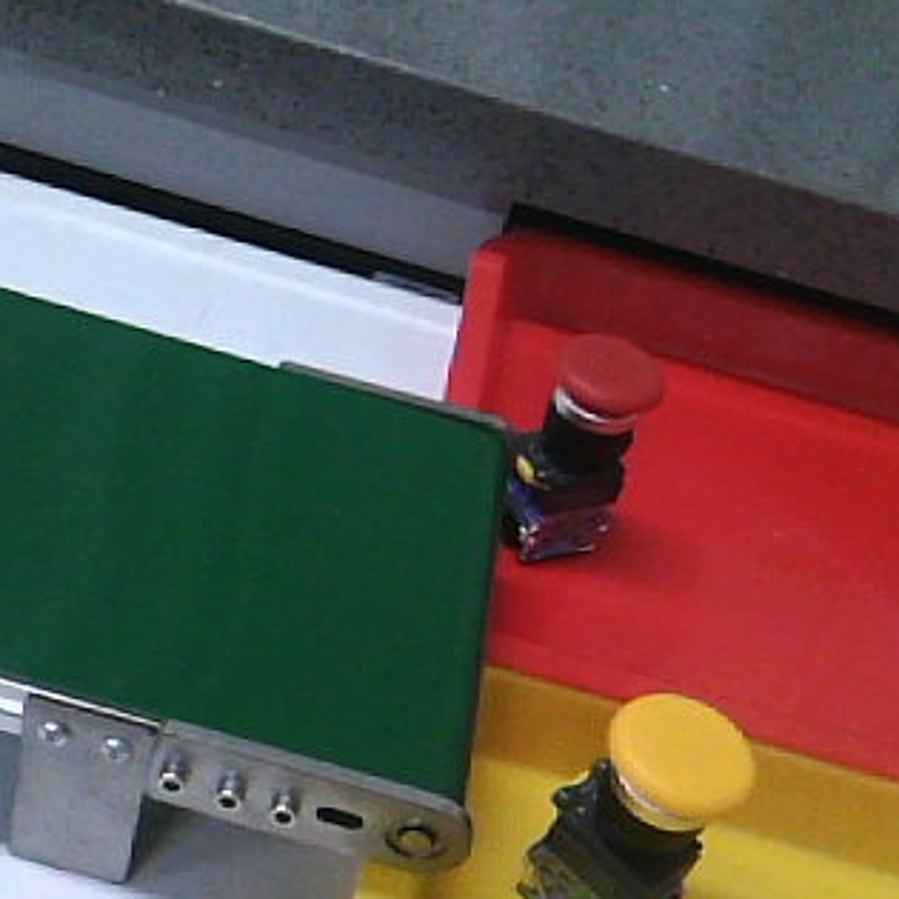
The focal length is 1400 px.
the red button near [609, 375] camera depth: 46.1 cm.
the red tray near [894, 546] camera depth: 54.9 cm.
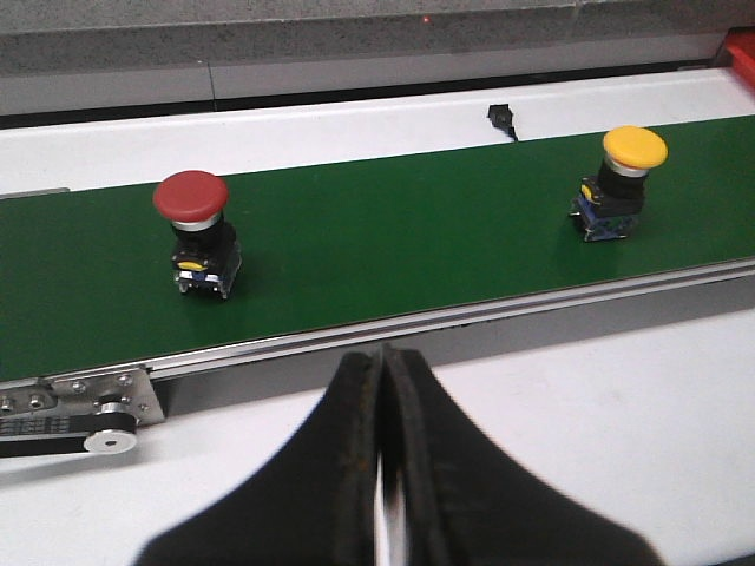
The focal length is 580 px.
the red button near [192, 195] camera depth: 31.0 cm.
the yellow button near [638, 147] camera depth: 35.5 cm.
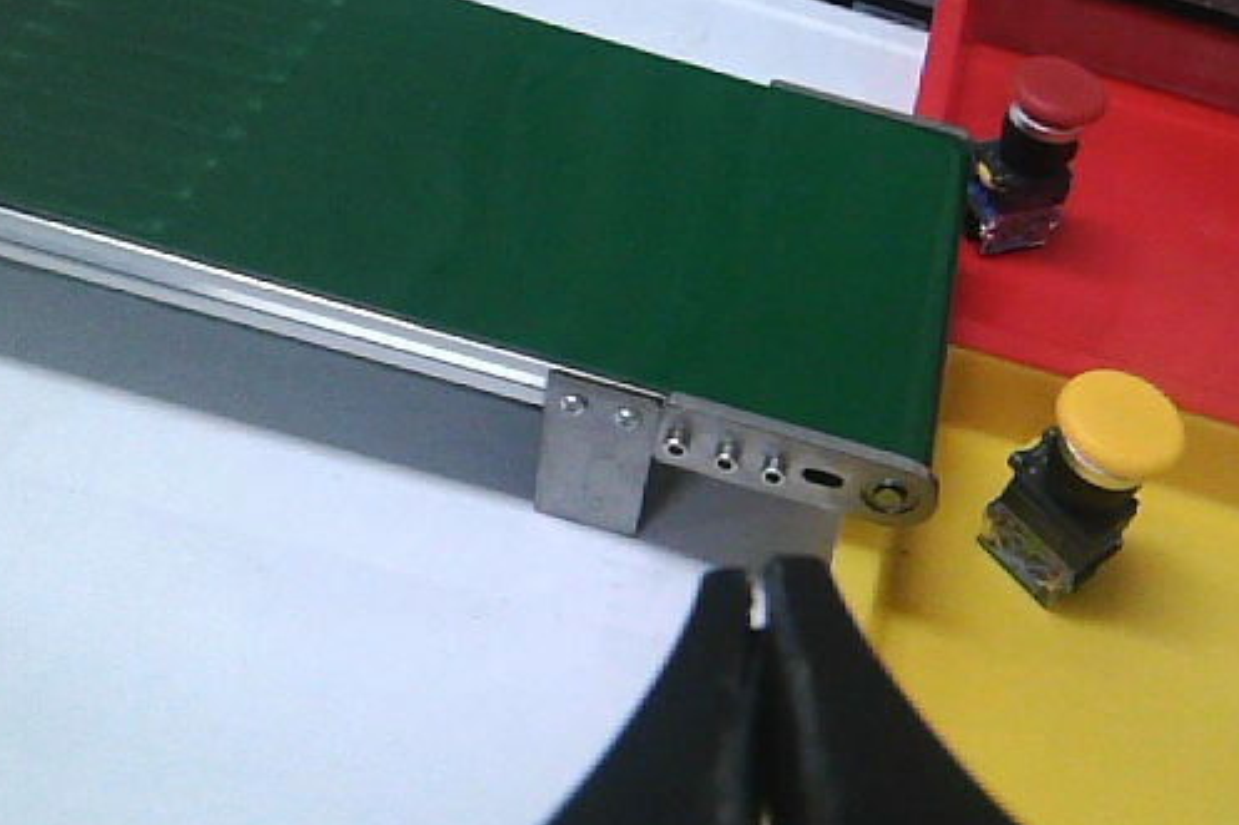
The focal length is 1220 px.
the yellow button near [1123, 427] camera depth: 35.4 cm.
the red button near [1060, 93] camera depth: 46.0 cm.
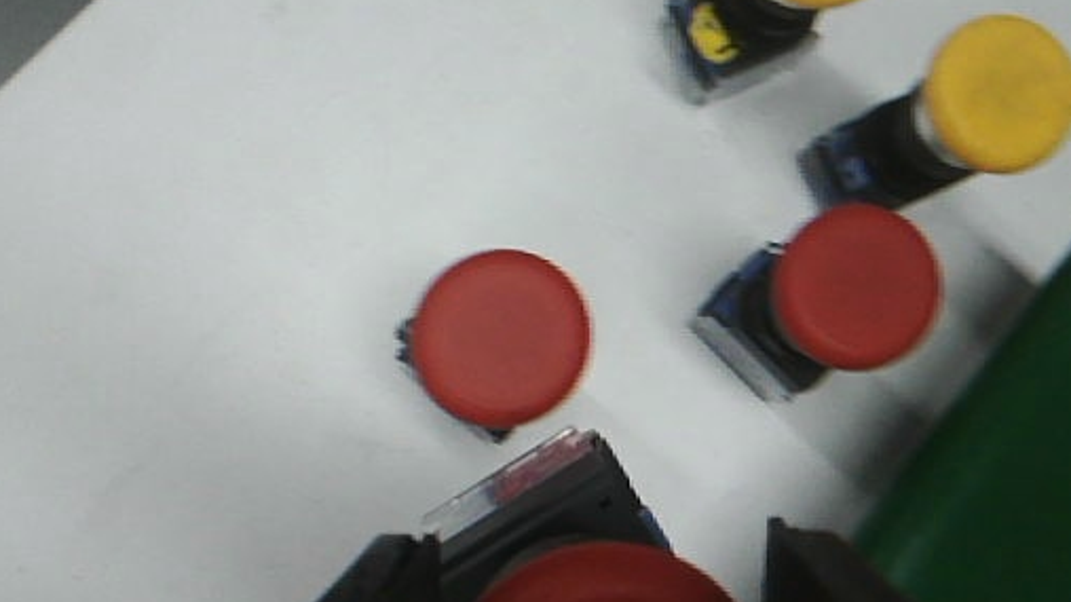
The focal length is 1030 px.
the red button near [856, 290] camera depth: 22.8 cm.
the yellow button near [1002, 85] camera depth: 24.0 cm.
